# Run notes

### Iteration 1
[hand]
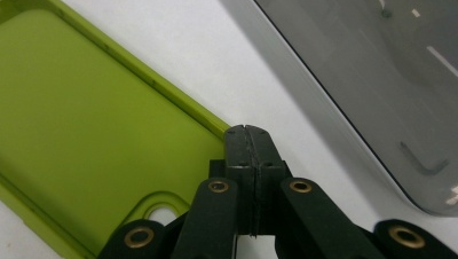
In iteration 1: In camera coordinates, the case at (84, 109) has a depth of 11.0 centimetres.
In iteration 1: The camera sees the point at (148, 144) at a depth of 11.0 centimetres.

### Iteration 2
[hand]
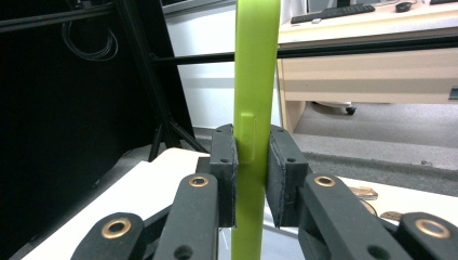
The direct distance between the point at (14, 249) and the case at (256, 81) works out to 157.4 centimetres.
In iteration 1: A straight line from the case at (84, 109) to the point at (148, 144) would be 3.3 centimetres long.

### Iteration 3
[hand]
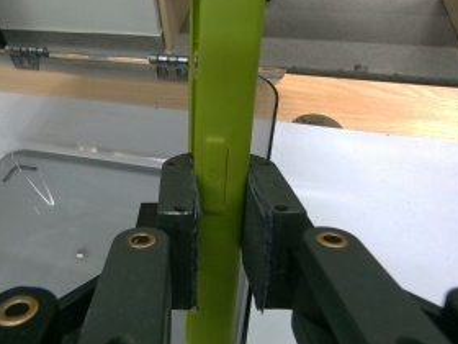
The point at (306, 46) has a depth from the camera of 148.1 centimetres.
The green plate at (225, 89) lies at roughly 8.4 centimetres from the camera.
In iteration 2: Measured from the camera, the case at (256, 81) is 8.4 centimetres away.

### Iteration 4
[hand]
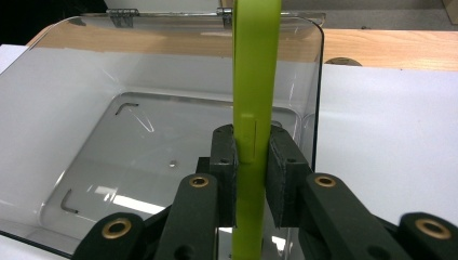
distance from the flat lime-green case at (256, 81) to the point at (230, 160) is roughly 3.0 centimetres
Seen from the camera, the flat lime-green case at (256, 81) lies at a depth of 8.4 centimetres.

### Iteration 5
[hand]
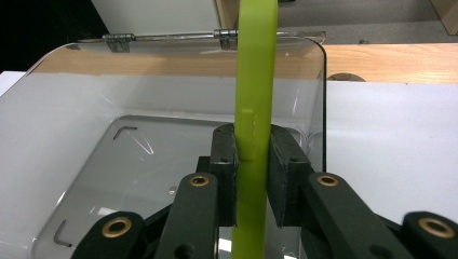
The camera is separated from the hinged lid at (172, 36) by 18.8 centimetres.
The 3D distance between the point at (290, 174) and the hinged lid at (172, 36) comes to 15.8 centimetres.
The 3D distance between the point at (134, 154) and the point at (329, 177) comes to 21.7 centimetres.
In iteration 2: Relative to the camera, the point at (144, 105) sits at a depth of 162.2 centimetres.
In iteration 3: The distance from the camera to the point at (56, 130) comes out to 31.0 centimetres.
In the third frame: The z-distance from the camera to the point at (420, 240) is 24.7 centimetres.
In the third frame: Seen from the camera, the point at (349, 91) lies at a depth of 37.5 centimetres.
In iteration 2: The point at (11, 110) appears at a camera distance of 103.1 centimetres.
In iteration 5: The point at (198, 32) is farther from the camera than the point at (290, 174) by 136.4 centimetres.
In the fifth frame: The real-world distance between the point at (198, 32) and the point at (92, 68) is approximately 132.4 centimetres.
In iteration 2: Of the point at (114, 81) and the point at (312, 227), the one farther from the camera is the point at (114, 81).
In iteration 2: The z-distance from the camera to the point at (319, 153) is 147.7 centimetres.
